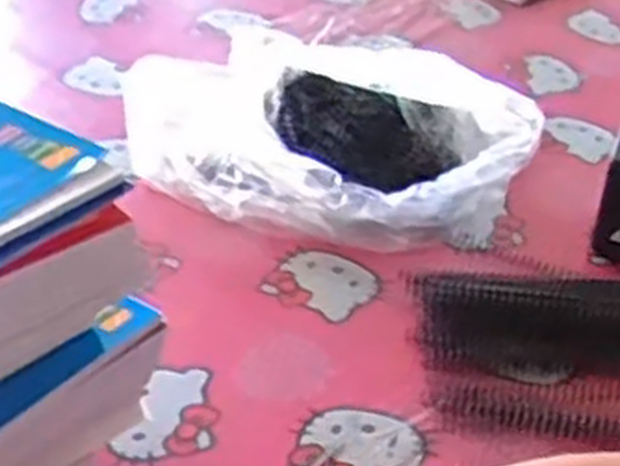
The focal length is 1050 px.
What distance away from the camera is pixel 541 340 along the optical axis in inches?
28.34

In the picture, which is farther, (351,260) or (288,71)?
(288,71)

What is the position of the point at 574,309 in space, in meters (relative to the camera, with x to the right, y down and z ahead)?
(0.186, 0.053, 0.729)

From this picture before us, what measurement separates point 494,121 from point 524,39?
0.310 m

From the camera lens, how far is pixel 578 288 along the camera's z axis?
74.3 cm

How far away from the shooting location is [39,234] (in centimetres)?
46.3

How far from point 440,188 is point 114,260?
14.16 inches

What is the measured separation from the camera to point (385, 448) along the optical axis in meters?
0.658

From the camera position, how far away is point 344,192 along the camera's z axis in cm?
79.3

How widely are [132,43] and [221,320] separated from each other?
17.73 inches

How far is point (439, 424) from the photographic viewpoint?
0.670 meters

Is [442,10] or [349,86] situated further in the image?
[442,10]

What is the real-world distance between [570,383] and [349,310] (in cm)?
16.9

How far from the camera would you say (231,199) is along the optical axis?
82.9 centimetres

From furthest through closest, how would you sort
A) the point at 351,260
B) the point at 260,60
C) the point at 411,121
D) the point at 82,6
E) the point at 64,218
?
the point at 82,6 → the point at 260,60 → the point at 411,121 → the point at 351,260 → the point at 64,218

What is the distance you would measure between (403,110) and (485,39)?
272 millimetres

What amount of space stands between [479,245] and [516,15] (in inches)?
16.06

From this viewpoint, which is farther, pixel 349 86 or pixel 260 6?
pixel 260 6

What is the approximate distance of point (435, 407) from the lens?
26.91 inches

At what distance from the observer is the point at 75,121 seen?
3.240ft

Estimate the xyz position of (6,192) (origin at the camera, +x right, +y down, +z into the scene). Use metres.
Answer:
(-0.133, -0.017, 0.474)

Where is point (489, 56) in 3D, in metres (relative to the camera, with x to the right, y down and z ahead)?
(0.185, -0.181, 1.092)

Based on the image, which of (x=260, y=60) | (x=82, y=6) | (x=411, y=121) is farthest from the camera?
(x=82, y=6)
